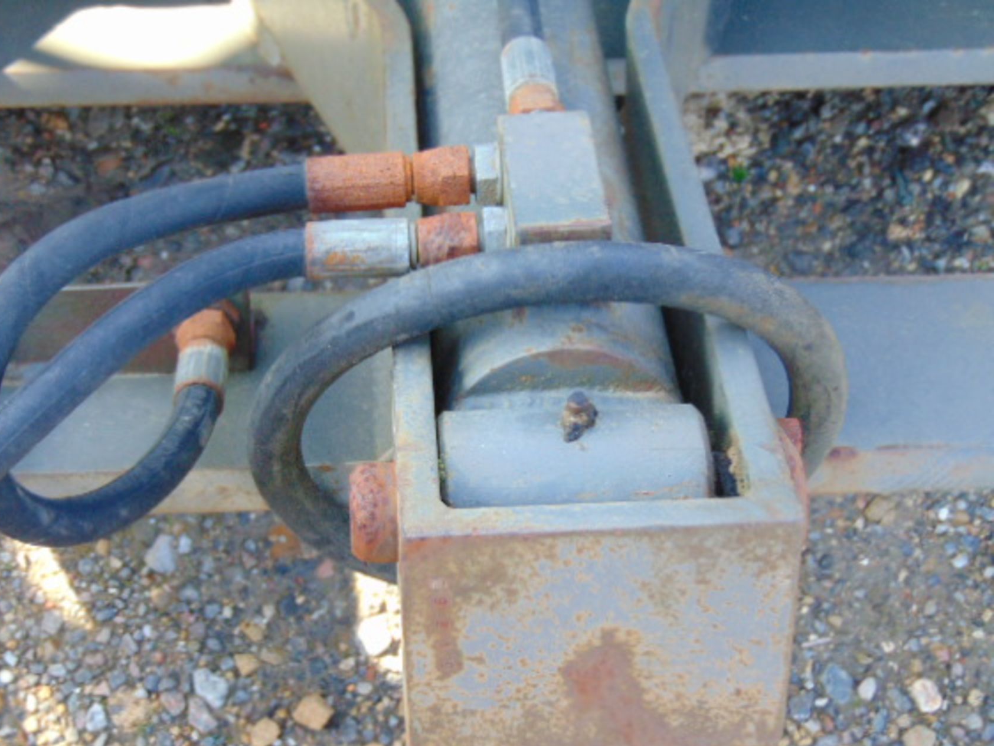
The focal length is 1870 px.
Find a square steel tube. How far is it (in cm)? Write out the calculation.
Position in the image: (589, 613)
Opposite edges: (402, 586), (790, 641)
Apparent size = sqrt((790 - 402)^2 + (641 - 586)^2) = 392 px
True size ≈ 15.3 cm
Distance from the camera = focal length * true size / apparent size = 1870 * 15.3 / 392 = 73.0 cm
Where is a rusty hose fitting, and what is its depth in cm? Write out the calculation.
Position in the image: (389, 179)
Opposite edges: (306, 185), (471, 173)
Apparent size = sqrt((471 - 306)^2 + (185 - 173)^2) = 165 px
True size ≈ 7.4 cm
Distance from the camera = focal length * true size / apparent size = 1870 * 7.4 / 165 = 83.9 cm
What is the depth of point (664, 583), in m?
0.720
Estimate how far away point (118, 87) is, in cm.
116.1
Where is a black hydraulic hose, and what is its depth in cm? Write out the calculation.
Position in the image: (509, 293)
Opposite edges: (255, 397), (799, 297)
Apparent size = sqrt((799 - 255)^2 + (397 - 297)^2) = 553 px
True size ≈ 22.8 cm
Distance from the camera = focal length * true size / apparent size = 1870 * 22.8 / 553 = 77.1 cm
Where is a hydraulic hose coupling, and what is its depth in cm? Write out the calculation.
Position in the image: (386, 244)
Opposite edges: (305, 253), (477, 235)
Apparent size = sqrt((477 - 305)^2 + (253 - 235)^2) = 173 px
True size ≈ 7.4 cm
Distance from the camera = focal length * true size / apparent size = 1870 * 7.4 / 173 = 80.0 cm
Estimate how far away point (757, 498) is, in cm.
72.1
